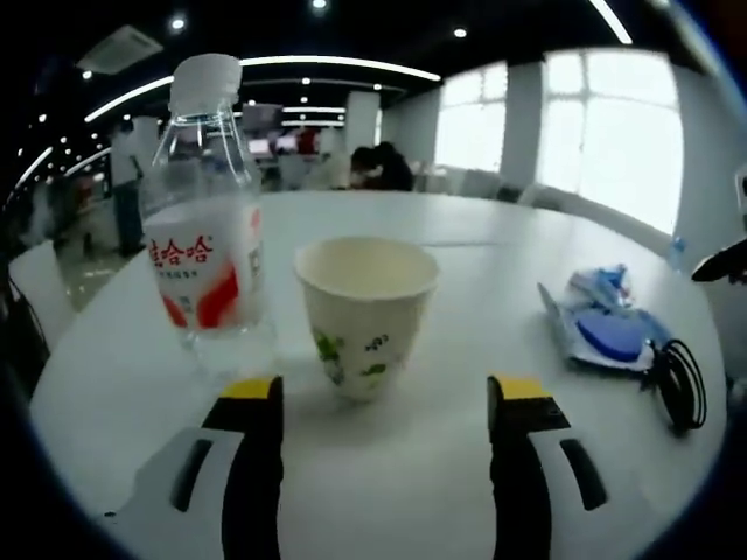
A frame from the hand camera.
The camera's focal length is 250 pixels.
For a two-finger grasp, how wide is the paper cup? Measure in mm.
roughly 54 mm
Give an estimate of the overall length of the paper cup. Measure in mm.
roughly 80 mm
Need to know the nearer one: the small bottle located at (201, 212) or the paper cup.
the small bottle
